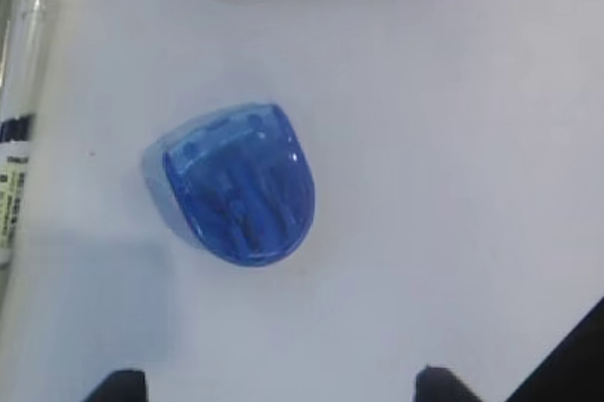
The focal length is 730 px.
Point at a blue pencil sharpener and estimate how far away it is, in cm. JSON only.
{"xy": [239, 186], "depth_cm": 19.4}
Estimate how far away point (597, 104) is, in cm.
21.8
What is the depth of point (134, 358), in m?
0.217
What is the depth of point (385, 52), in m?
0.207
